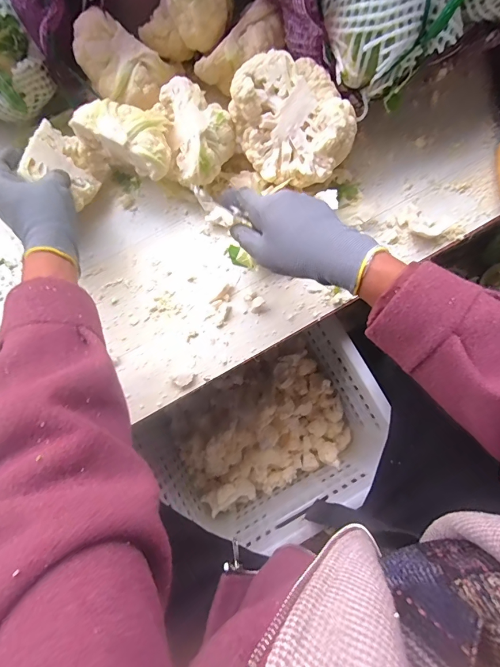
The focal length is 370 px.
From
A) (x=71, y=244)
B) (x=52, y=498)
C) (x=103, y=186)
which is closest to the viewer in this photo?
(x=52, y=498)

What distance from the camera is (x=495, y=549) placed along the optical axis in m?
0.203

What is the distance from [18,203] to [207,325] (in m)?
0.232

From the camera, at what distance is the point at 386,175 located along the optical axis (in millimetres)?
500

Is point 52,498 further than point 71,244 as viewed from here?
No

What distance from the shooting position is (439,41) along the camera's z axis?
0.408 meters

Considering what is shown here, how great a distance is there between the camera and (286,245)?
332mm

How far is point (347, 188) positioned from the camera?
1.603 feet

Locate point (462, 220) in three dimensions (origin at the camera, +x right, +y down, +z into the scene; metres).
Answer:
(0.285, -0.152, 0.499)

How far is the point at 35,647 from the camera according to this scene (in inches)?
5.88

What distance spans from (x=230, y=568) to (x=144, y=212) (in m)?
0.432

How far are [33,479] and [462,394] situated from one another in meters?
0.306

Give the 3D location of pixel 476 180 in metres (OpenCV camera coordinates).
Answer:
(0.307, -0.207, 0.503)

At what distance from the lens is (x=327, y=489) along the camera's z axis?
1.878 feet

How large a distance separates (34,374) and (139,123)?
1.026 feet

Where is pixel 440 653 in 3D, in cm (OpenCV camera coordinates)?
(7.8, 13.1, 15.2)

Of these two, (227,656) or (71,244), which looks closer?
(227,656)

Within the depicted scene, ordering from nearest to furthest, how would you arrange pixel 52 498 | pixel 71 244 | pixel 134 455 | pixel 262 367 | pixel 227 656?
pixel 227 656 → pixel 52 498 → pixel 134 455 → pixel 71 244 → pixel 262 367

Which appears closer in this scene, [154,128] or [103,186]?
[154,128]

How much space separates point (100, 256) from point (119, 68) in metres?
0.226

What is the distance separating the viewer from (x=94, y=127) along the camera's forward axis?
1.371 feet

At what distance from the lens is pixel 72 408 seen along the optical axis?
0.253 metres

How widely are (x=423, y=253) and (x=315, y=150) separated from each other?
19.2 centimetres
